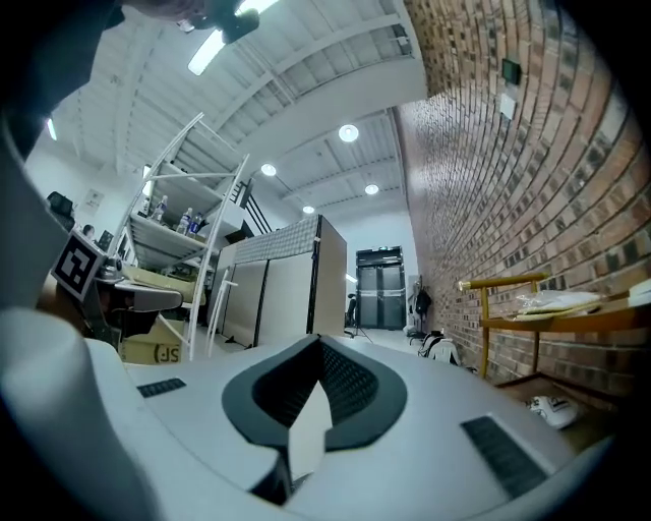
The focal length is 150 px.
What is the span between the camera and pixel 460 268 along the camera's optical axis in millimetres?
1238

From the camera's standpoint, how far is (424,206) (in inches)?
102.87

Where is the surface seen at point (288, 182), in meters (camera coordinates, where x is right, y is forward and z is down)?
(-1.395, 6.028, -3.107)

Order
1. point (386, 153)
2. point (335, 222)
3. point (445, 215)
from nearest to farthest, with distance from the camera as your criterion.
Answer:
point (445, 215) → point (386, 153) → point (335, 222)

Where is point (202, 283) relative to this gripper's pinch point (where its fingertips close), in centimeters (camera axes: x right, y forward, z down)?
(-76.9, 74.2, 12.6)

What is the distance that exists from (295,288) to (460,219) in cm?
183.2

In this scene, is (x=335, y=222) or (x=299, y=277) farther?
(x=335, y=222)

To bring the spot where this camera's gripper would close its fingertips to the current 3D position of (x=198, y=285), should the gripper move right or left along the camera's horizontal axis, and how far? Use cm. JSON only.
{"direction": "left", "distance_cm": 77.8}

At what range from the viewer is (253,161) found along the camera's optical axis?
1.94 metres

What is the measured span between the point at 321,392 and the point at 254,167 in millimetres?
2805

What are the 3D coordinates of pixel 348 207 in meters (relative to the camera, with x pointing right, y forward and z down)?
(1.292, 7.064, -2.350)

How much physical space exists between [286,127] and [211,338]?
2.27 metres

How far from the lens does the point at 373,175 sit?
5439 millimetres

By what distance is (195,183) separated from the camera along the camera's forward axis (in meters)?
0.86

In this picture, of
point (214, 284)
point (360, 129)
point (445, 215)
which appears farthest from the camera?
point (360, 129)

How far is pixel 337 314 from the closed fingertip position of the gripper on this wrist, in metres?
1.97

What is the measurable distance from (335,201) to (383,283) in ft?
14.27

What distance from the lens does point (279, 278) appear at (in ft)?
6.21

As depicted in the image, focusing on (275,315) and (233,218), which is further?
(233,218)

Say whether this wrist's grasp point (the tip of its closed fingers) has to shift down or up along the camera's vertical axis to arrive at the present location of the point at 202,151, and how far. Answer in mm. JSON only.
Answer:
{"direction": "up", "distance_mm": 991}

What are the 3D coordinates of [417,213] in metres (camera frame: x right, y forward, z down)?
(2.573, 3.620, -1.149)

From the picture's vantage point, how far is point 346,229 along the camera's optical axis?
671.4cm

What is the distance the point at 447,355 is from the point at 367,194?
6878mm

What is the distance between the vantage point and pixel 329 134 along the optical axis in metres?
3.96

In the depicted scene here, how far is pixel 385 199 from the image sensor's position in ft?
20.55

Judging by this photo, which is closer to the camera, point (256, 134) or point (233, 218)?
point (256, 134)

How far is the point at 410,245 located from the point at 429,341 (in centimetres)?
453.5
